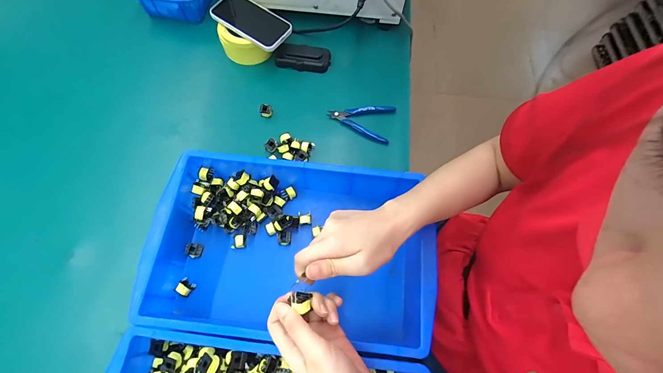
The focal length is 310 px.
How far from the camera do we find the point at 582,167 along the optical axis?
24.9cm

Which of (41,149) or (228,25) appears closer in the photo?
(228,25)

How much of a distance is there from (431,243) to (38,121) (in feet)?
2.54

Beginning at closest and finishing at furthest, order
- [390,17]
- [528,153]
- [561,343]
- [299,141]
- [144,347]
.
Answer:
[561,343] → [528,153] → [144,347] → [299,141] → [390,17]

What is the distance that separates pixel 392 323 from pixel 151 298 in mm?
320

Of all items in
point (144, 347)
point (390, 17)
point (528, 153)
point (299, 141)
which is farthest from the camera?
point (390, 17)

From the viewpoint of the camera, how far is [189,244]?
0.46 m

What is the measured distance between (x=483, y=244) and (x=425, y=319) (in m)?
0.12

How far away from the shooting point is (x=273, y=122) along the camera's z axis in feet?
1.81

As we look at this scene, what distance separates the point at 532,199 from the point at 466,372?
312 millimetres

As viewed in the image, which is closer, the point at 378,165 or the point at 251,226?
the point at 251,226

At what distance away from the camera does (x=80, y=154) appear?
0.64 meters

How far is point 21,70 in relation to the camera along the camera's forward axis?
0.62m

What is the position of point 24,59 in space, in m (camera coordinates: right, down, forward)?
(-0.624, -0.258, 0.626)

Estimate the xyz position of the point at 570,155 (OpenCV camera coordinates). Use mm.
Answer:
(205, -26, 264)

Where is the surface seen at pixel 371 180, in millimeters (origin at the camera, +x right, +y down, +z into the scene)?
(58, -9, 447)

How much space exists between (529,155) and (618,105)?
0.10 meters

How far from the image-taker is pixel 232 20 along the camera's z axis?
24.12 inches

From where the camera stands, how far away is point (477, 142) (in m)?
2.07

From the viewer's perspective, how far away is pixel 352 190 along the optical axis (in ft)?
1.61

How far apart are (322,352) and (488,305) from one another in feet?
0.61

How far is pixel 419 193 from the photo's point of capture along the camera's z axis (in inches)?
14.69
